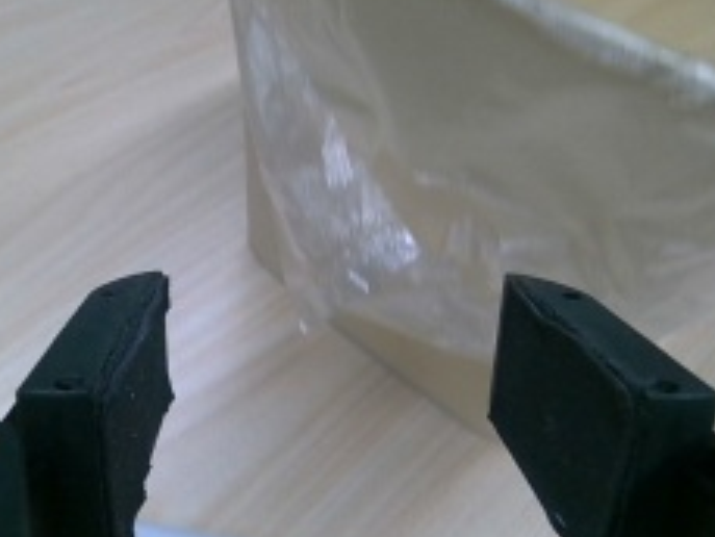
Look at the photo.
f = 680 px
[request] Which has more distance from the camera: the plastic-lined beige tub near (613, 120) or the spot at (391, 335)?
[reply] the spot at (391, 335)
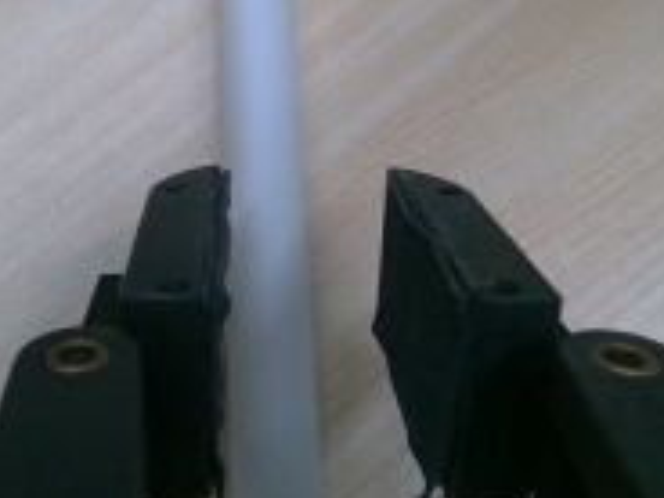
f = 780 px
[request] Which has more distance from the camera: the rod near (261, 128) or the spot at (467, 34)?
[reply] the spot at (467, 34)
